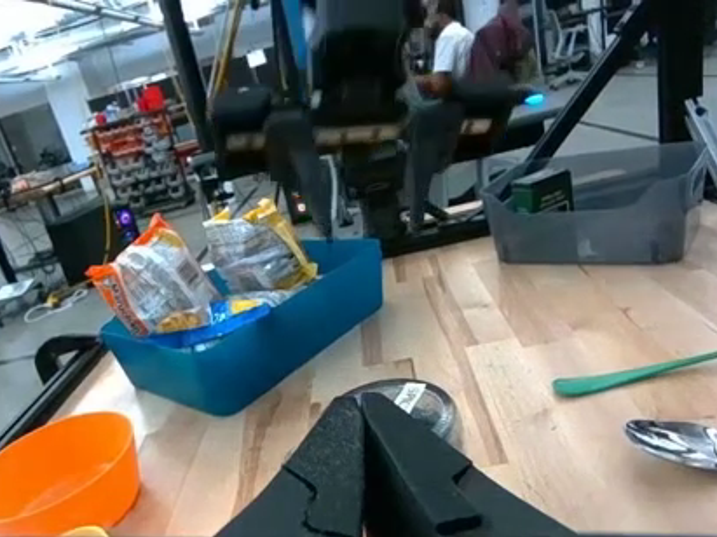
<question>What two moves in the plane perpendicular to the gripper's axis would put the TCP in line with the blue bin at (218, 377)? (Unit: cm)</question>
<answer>Move 8.1 centimetres left and 14.8 centimetres down.</answer>
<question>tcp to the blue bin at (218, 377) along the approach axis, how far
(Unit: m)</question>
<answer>About 0.324 metres along the axis.</answer>
